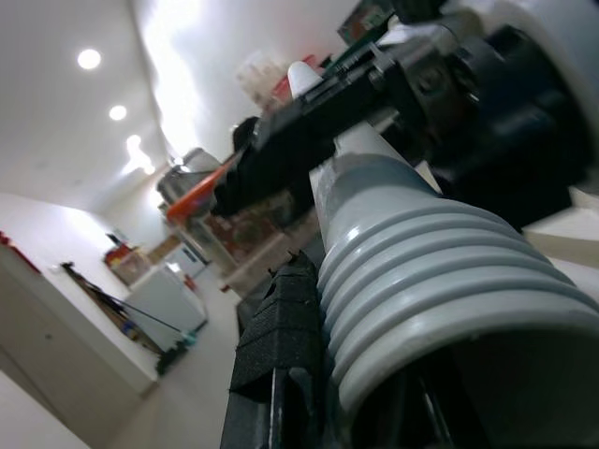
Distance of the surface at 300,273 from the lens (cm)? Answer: 8.3 cm.
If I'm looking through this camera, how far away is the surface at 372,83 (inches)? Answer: 4.6 in.
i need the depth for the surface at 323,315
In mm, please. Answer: 71 mm.
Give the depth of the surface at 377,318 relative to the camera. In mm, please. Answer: 62 mm.
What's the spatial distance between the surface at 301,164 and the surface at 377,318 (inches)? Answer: 3.1 in.
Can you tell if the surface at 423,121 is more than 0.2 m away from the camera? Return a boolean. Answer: False
